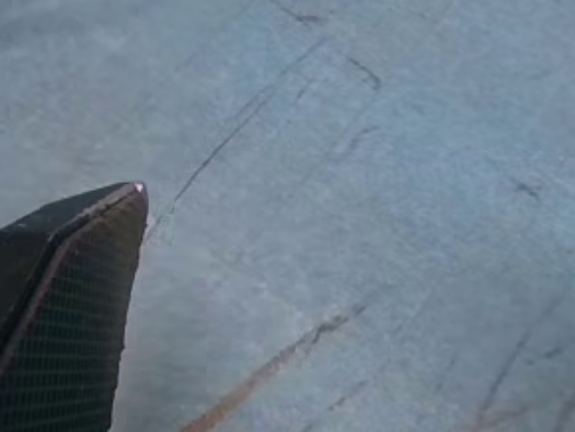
What's the depth of point (x=18, y=137) in this frame? Tell me briefly.
Answer:
Estimated at 138 millimetres.
What depth does the camera see point (x=306, y=203) at? Tell me briefly.
Answer:
That's 134 millimetres.
How far is it from point (x=92, y=159) over to point (x=153, y=4)? Tell me briefly.
Answer:
About 39 millimetres apart.
Checking: how far is point (x=191, y=270) from my camera right now? Tell me briefly.
Answer:
Point (x=191, y=270) sits about 126 millimetres away.
I'm trying to figure out if point (x=413, y=405) or point (x=153, y=4) is closer to the camera. Which? Tell me briefly.
Answer:
Closer: point (x=413, y=405)
Point (x=92, y=159) — depth? Tell me briefly.
Answer:
Around 137 millimetres.
How much distance lies between point (x=306, y=203) and point (x=112, y=88), point to point? Tell me briefly.
Answer:
That's roughly 43 millimetres.
Would you say point (x=112, y=88) sits under 300 millimetres away from the camera?
Answer:
yes
